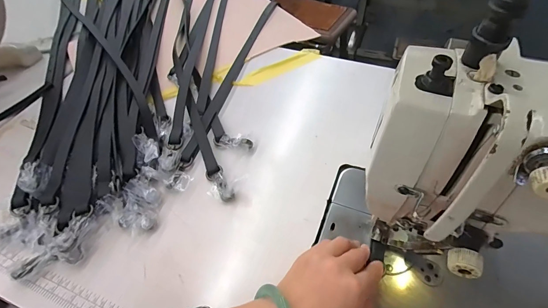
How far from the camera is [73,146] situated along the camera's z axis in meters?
0.424

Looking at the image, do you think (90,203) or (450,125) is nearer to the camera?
(450,125)

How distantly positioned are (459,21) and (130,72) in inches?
68.78

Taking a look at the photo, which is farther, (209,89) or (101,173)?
(209,89)

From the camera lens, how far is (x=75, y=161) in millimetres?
411

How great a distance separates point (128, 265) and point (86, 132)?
0.215 metres

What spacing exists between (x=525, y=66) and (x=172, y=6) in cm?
69.9

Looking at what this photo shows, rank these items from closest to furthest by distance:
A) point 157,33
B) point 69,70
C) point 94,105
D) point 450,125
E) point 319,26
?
point 450,125, point 94,105, point 69,70, point 157,33, point 319,26

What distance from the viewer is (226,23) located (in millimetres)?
651

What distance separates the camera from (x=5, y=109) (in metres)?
0.513

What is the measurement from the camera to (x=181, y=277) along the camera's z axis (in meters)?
0.335

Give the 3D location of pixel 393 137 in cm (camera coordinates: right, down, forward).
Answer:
(7.2, -1.0, 19.5)

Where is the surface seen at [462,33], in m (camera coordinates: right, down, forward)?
(0.986, -0.634, 1.686)

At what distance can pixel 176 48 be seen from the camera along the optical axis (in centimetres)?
57.8

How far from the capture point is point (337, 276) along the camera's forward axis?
0.859 feet

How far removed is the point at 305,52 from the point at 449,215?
0.469m

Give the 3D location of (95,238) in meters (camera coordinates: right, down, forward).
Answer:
(-0.206, 0.098, 0.356)

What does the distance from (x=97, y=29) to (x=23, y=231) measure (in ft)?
1.450

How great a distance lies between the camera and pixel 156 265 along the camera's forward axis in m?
0.342

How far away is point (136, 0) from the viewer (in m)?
0.720

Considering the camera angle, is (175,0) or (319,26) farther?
(319,26)

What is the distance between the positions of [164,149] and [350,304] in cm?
30.2

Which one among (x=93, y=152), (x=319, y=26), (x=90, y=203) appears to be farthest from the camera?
(x=319, y=26)
